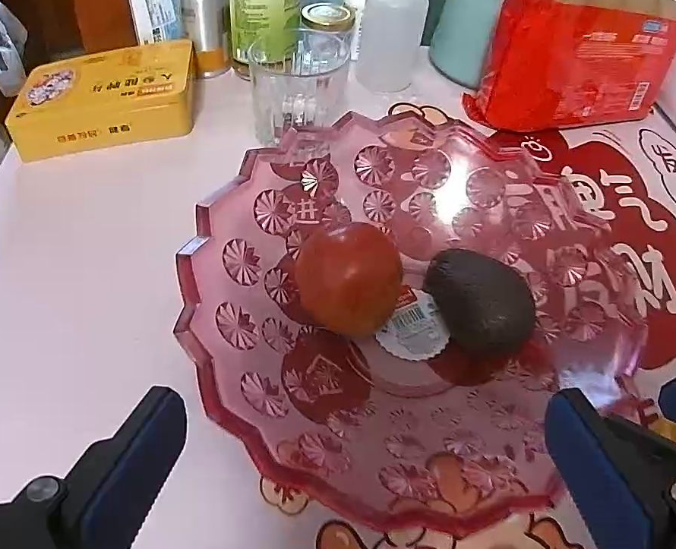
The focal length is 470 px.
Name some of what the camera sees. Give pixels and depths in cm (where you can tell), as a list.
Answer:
- pink glass fruit plate (241,381)
- bench (74,282): 30.6 cm

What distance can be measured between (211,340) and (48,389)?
13.9 cm

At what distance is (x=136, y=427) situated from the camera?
0.091 metres

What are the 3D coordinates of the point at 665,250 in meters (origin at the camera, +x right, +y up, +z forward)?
(0.314, 0.021, 0.369)

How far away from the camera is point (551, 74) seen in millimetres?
376

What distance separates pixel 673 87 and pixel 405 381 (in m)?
0.539

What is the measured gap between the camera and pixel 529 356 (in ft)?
0.916

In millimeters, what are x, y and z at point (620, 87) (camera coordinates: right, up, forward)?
(310, 207, 419)

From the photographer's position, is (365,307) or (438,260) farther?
(438,260)

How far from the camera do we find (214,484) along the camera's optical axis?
24.2cm

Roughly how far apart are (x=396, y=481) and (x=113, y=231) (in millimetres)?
273

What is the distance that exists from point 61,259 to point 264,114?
20.1cm

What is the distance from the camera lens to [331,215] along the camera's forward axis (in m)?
0.324

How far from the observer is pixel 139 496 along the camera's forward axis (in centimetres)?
8.6

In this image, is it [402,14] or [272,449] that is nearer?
[272,449]

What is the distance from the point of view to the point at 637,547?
2.32 inches

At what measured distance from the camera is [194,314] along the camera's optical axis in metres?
0.231

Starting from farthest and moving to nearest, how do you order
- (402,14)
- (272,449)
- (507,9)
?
(402,14)
(507,9)
(272,449)
